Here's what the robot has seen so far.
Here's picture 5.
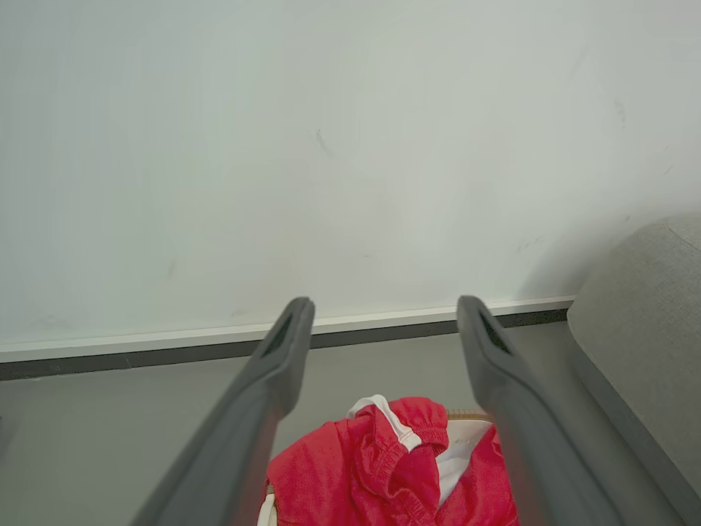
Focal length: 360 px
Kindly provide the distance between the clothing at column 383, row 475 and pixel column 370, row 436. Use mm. 46 millimeters.
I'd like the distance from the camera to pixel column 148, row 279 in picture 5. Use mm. 524 millimeters.
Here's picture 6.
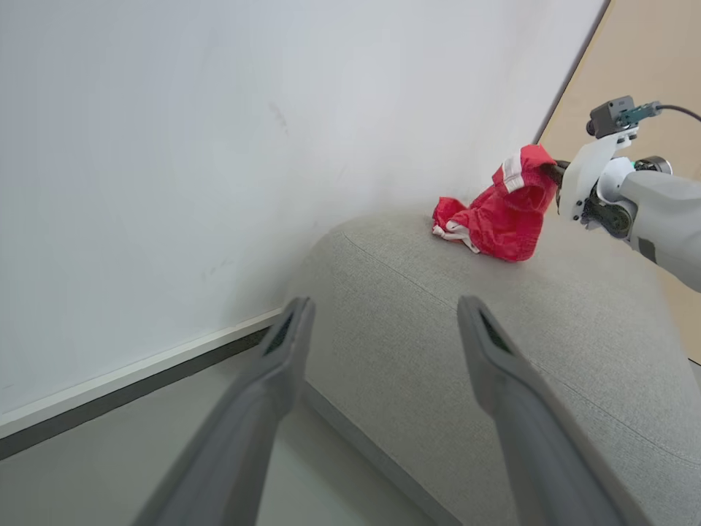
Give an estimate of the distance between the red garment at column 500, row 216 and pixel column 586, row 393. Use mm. 236 millimeters.
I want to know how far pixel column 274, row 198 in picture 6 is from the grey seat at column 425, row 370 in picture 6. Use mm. 344 millimeters.
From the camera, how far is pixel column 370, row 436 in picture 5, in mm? 374 millimeters.
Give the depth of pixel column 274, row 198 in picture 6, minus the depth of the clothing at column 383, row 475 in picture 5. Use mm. 235 millimeters.
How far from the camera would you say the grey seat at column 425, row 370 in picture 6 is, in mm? 410 millimeters.
